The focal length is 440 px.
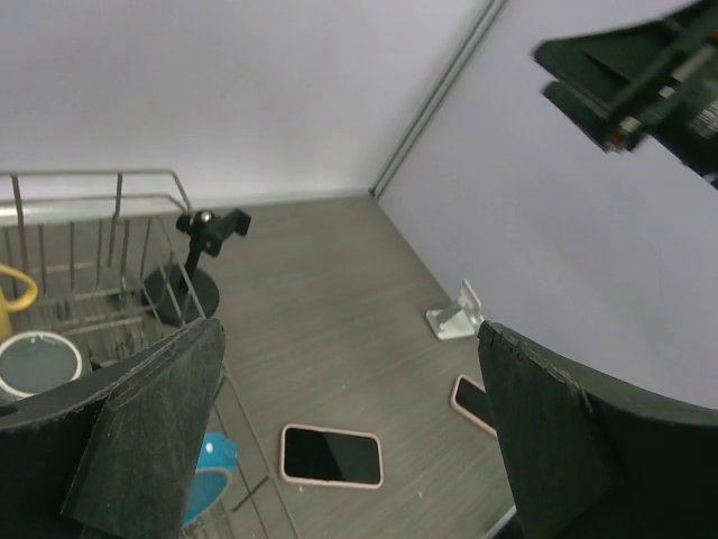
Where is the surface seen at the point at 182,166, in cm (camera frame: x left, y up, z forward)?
(31.2, 18.4, 76.9)

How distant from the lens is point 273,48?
2.241 ft

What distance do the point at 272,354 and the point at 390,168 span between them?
0.601m

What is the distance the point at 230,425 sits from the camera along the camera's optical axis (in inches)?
23.02

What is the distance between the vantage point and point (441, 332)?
876 mm

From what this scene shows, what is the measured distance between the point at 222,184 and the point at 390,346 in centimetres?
44.8

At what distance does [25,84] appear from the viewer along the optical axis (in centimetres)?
53.9

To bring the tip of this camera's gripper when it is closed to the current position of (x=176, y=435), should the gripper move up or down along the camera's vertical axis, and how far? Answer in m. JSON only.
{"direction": "down", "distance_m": 0.023}

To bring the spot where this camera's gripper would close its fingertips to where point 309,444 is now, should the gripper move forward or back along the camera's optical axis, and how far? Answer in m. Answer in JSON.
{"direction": "forward", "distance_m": 0.459}

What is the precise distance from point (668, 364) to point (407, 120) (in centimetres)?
70.5

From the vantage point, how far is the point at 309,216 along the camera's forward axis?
3.081 feet

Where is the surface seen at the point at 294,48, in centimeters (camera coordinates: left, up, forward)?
(10.5, 35.8, 70.4)

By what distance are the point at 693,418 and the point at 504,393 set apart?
6.3 centimetres

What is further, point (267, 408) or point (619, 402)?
point (267, 408)

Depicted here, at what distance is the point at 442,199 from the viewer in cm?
101.6

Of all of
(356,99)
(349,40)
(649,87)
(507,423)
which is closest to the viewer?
(507,423)

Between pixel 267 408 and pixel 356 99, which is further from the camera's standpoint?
pixel 356 99

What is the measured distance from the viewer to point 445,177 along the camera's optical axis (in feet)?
3.269

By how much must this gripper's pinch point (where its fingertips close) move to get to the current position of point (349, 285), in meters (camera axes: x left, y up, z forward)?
(0.017, -0.009, 0.710)

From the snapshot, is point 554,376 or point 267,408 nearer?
point 554,376

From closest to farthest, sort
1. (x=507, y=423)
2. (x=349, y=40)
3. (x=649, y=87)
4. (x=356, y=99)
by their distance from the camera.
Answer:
1. (x=507, y=423)
2. (x=649, y=87)
3. (x=349, y=40)
4. (x=356, y=99)

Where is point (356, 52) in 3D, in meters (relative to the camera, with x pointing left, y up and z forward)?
(0.007, 0.389, 0.777)

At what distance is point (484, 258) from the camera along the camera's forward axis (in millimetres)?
961

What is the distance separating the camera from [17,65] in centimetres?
51.9

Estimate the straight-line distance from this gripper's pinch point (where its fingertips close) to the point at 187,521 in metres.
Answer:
0.373

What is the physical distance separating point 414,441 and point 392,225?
527mm
